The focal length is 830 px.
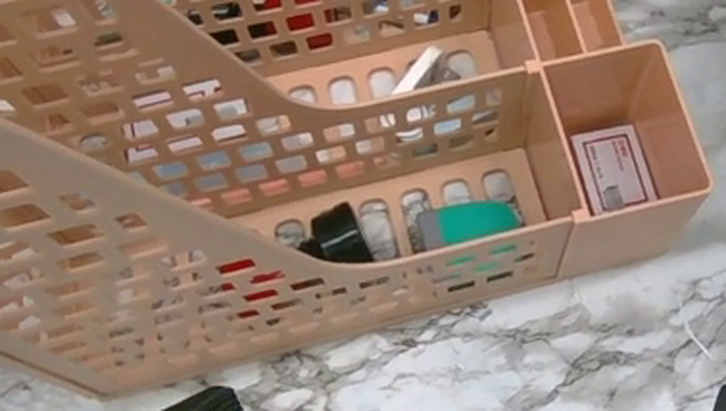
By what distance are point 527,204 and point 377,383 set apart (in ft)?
0.42

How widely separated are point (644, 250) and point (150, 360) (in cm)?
25.6

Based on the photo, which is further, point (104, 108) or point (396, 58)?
point (396, 58)

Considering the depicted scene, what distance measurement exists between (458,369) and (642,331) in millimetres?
103

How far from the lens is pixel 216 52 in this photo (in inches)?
13.58

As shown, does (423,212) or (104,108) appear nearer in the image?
(104,108)

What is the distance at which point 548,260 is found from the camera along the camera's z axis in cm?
41.4

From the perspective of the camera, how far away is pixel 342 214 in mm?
435

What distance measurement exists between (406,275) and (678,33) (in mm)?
248

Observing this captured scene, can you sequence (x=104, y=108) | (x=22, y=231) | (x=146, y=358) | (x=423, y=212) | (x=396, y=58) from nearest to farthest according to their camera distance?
(x=22, y=231) < (x=104, y=108) < (x=146, y=358) < (x=423, y=212) < (x=396, y=58)

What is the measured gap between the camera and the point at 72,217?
26.7 centimetres

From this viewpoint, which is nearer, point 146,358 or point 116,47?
point 116,47

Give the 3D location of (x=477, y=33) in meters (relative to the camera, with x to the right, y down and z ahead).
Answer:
(0.070, -0.102, 0.506)

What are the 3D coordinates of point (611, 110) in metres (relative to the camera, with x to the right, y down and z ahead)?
(0.137, -0.053, 0.451)

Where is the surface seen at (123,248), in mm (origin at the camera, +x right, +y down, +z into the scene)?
(-78, 15, 298)

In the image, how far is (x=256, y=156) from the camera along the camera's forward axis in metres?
0.43

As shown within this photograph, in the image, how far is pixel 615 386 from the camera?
16.69 inches

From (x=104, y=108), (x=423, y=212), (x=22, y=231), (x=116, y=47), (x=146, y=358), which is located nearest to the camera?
(x=22, y=231)

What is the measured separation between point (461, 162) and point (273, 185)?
4.11 inches

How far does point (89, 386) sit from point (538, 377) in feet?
0.74

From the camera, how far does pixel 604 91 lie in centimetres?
43.2

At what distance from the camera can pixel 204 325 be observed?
0.39m

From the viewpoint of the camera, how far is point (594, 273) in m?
0.45
